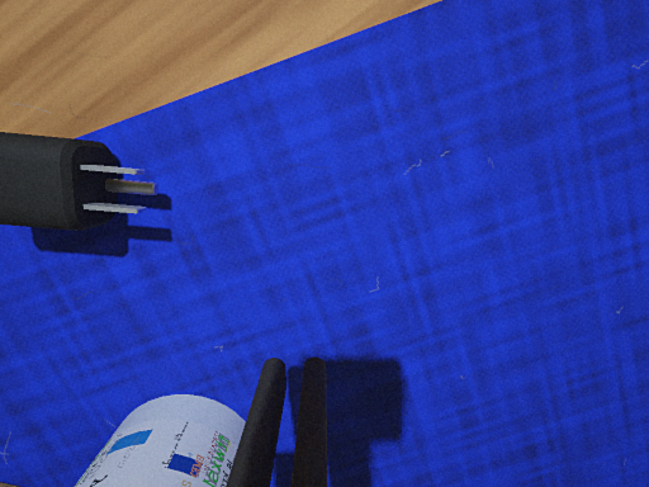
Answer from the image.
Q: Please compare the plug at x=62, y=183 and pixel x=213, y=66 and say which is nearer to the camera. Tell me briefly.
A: Going with the plug at x=62, y=183.
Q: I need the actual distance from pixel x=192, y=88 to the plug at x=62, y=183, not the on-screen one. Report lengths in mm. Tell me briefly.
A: Just about 55 millimeters.
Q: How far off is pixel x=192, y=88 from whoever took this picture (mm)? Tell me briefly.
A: Maybe 122 millimeters.
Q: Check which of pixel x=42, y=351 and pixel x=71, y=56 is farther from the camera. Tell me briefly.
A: Pixel x=42, y=351, by depth.
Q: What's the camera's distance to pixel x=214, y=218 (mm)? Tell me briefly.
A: Depth: 131 millimeters.
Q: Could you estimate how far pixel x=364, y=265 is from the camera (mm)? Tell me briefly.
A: Approximately 138 millimeters.
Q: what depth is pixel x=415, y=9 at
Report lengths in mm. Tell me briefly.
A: Maybe 118 millimeters.
